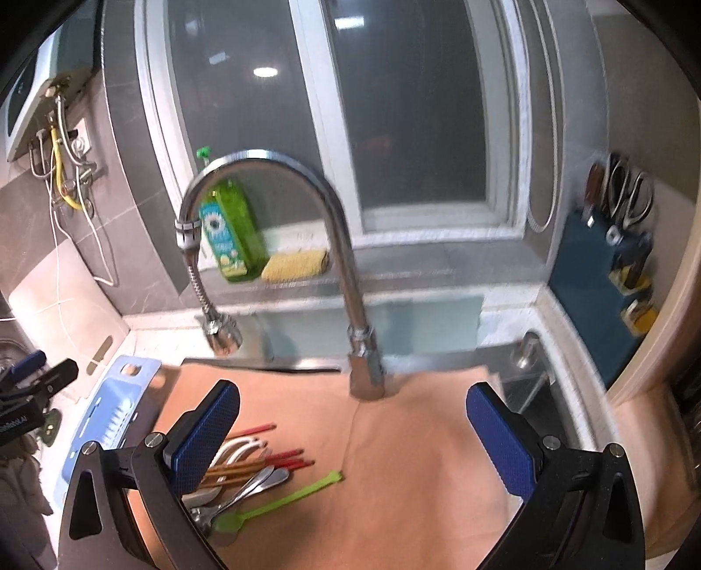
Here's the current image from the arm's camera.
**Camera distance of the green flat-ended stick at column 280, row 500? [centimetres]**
Around 24.6 centimetres.

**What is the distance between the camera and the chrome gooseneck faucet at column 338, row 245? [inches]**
Close to 10.5 inches.

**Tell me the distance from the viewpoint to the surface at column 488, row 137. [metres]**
0.431 metres from the camera.

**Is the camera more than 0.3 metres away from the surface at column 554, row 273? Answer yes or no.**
Yes.

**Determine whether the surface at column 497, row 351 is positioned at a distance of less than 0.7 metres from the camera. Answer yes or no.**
Yes.

